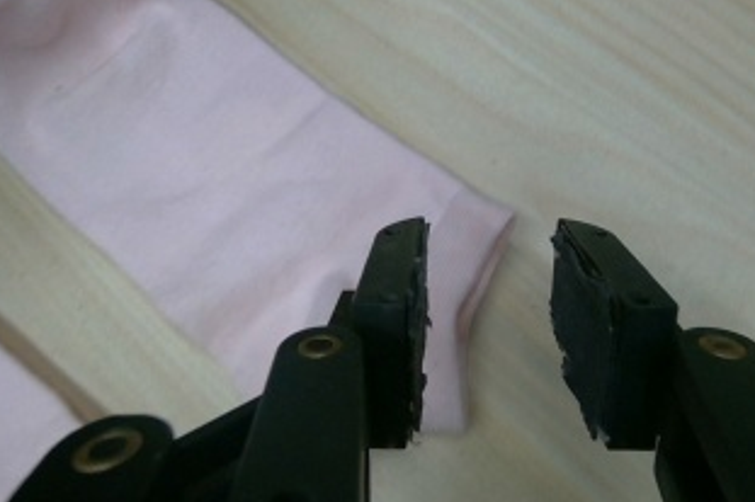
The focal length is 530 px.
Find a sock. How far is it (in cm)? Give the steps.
Position in the image: (197, 158)
Endpoints: (157, 306), (313, 83)
Size in the image = √((313 - 157)² + (306 - 83)²) = 272 px
True size ≈ 8.2 cm
Depth = focal length × true size / size in the image = 530 × 8.2 / 272 = 16.0 cm
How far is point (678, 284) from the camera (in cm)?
14.4
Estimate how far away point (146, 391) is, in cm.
15.0
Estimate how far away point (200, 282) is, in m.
0.155
